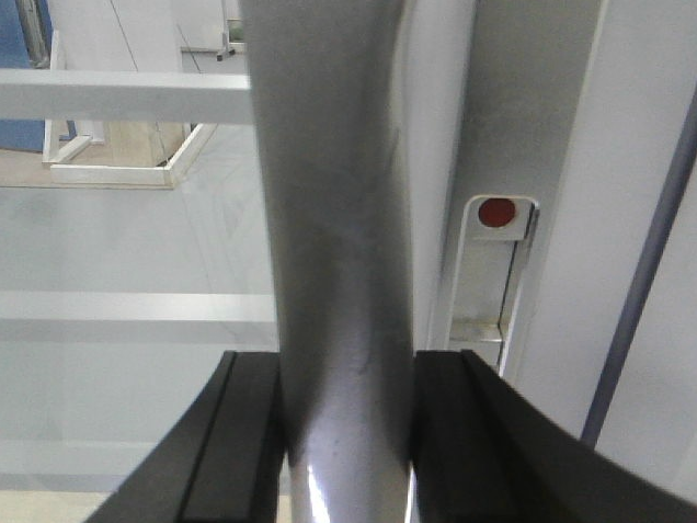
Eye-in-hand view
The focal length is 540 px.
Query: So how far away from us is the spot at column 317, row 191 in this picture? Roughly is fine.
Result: Approximately 7 cm.
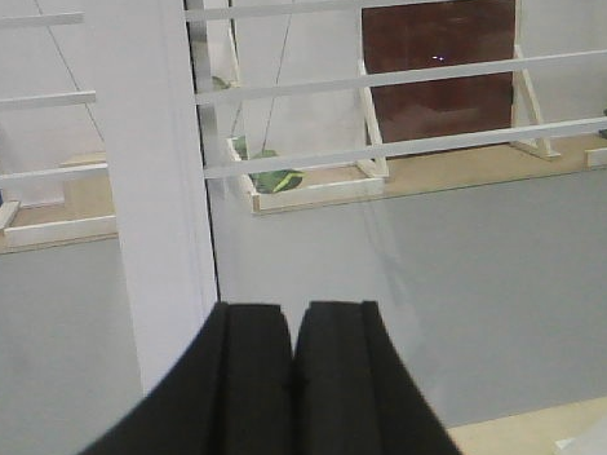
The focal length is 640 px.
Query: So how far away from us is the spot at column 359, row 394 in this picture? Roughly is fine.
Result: Approximately 9 cm.
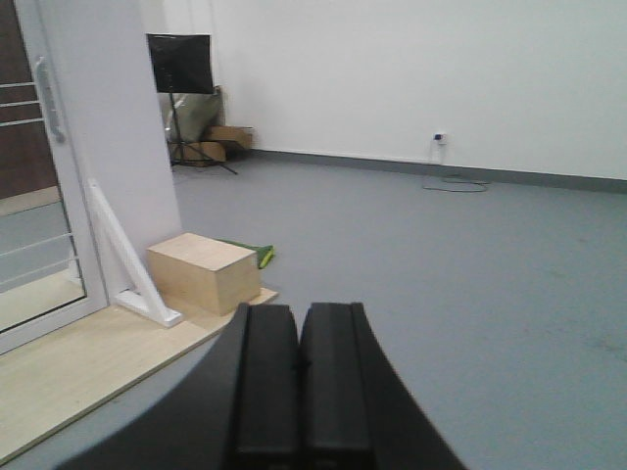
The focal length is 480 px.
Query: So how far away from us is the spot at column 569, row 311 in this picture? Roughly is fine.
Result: Approximately 191 cm.
